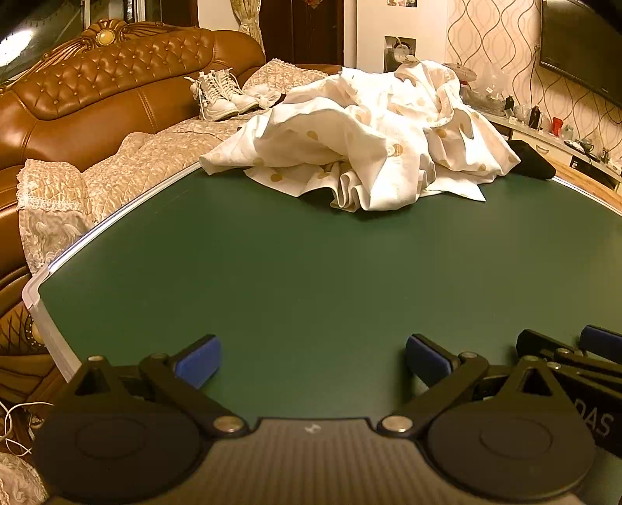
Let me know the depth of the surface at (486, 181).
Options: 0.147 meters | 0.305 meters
0.305 meters

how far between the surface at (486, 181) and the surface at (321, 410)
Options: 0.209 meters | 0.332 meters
0.332 meters

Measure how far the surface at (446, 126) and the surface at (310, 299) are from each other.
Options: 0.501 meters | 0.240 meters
0.240 meters

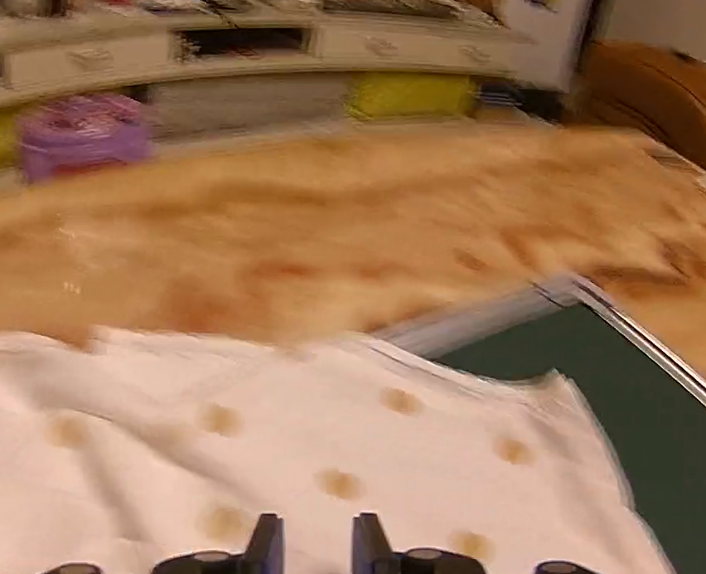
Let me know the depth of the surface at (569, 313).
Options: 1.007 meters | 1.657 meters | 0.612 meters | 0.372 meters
0.372 meters

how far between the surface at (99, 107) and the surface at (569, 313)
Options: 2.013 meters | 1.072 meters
1.072 meters

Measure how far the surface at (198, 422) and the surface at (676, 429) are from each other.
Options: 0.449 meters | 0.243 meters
0.243 meters

